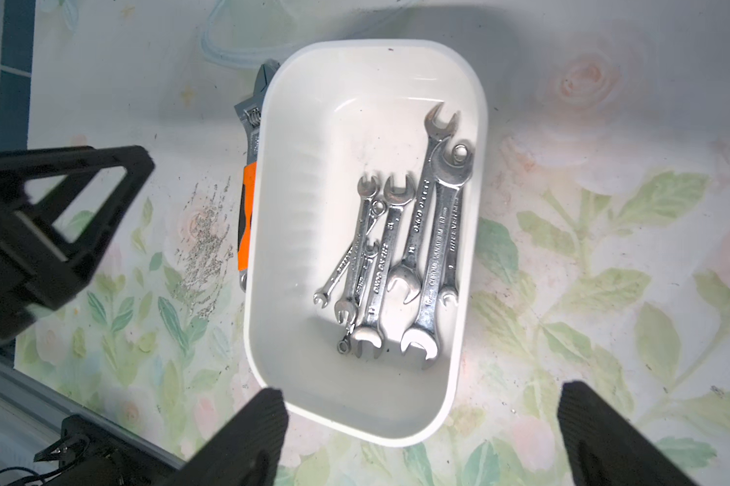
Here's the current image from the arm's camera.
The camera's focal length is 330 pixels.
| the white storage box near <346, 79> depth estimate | 27 centimeters |
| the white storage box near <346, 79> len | 25 centimeters |
